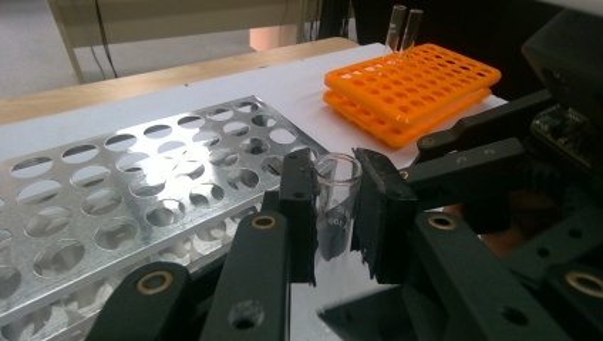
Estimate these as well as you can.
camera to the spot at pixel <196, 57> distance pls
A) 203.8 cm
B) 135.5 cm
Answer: A) 203.8 cm
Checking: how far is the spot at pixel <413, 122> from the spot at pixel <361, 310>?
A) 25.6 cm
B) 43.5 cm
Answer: A) 25.6 cm
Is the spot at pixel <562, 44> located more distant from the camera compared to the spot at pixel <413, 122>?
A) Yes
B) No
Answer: B) No
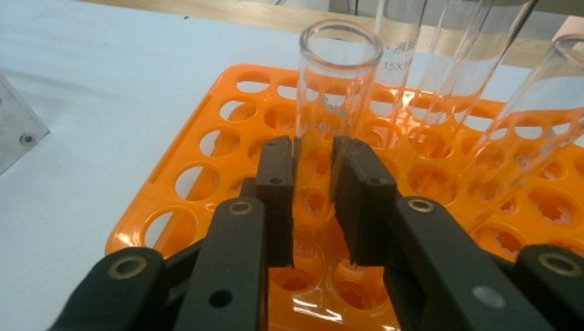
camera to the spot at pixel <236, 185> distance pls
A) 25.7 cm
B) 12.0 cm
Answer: B) 12.0 cm
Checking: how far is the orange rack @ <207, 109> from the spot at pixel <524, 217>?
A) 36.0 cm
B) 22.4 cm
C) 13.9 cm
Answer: C) 13.9 cm
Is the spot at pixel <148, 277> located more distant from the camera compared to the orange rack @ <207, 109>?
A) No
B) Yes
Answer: A) No
